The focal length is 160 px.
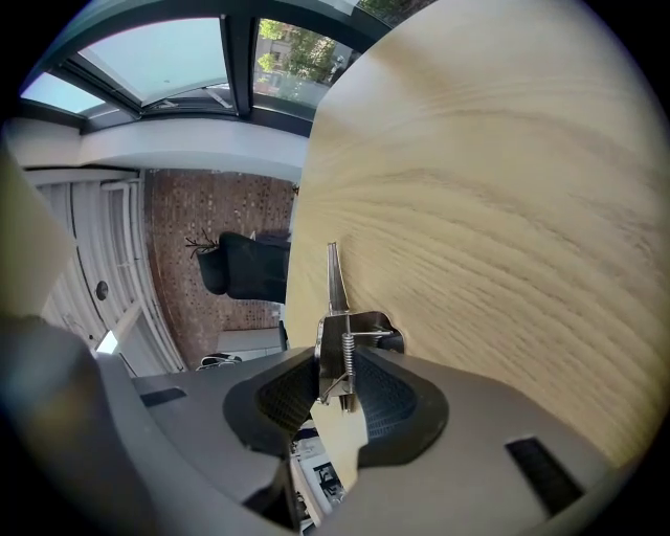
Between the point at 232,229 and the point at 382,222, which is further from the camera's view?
the point at 232,229

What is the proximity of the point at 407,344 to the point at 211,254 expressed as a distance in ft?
3.14

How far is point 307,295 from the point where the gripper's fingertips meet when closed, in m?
0.16

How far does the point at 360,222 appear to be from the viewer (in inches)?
5.25

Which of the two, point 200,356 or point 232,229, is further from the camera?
point 200,356

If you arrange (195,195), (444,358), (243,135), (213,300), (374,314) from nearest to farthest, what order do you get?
(444,358), (374,314), (243,135), (195,195), (213,300)

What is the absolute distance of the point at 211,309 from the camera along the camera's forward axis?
2.25 m

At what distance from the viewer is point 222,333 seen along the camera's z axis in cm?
241.1

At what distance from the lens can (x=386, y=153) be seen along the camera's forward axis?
0.10 m

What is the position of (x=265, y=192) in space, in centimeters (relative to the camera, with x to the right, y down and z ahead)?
(-98.5, -107.9, 198.7)

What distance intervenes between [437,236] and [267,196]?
2422 mm

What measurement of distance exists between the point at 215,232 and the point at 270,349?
6.638ft

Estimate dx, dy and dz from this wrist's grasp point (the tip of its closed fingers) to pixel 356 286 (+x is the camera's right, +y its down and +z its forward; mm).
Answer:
(25, -38, 31)

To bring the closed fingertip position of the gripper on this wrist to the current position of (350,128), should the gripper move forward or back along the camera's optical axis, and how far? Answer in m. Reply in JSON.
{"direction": "forward", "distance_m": 0.041}

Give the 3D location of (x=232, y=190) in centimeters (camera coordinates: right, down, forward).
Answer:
(-138.1, -106.5, 178.5)

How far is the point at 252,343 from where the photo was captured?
2.42 meters

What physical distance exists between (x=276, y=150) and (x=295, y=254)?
110.1 centimetres

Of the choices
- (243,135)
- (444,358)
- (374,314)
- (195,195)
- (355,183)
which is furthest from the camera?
(195,195)

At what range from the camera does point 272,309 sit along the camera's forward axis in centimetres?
278.8

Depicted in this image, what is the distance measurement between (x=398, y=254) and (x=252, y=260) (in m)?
0.91

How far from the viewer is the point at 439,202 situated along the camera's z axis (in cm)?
7.2

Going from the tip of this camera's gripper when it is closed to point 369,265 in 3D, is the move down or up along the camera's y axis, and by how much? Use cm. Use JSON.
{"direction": "up", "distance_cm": 5.6}

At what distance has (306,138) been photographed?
1.00 m

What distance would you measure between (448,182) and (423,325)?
3.04 inches

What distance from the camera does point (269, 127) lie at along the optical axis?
0.86 meters

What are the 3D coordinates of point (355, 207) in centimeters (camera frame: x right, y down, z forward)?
(1.8, -5.7, 14.1)

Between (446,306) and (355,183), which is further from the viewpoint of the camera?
(355,183)
